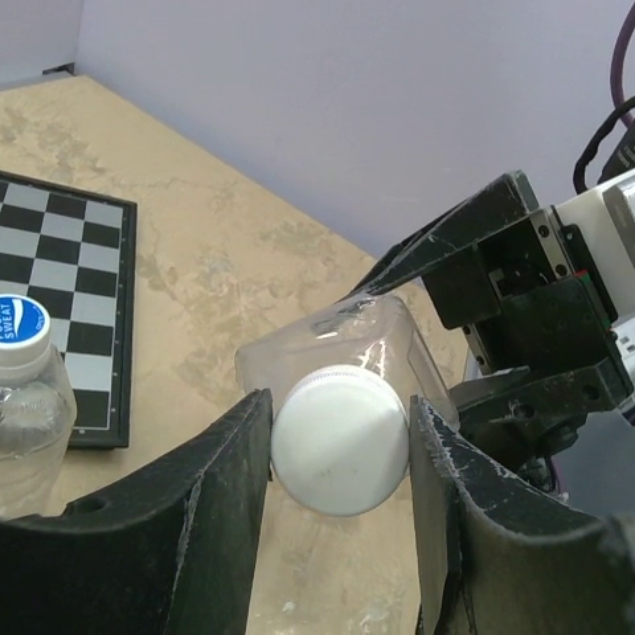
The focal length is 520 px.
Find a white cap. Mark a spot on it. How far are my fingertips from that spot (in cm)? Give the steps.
Where the fingertips would meet: pixel (339, 407), depth ≈ 14.8 cm
White cap: pixel (340, 433), depth ≈ 13.6 cm
Ahead = object depth - fingertip depth = 13.6 - 14.8 = -1.2 cm
Right of the fingertips ≈ 0.1 cm
Down from the fingertips ≈ 0.5 cm
Total distance = sqrt(ahead^2 + right^2 + down^2) = sqrt((-1.2)^2 + 0.1^2 + 0.5^2) = 1.3 cm
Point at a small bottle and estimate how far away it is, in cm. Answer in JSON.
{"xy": [5, 397], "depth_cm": 22.3}
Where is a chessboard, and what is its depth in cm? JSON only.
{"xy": [49, 244], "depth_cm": 49.0}
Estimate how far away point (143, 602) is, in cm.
6.3
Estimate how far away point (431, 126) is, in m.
0.702
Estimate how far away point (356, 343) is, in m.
0.204
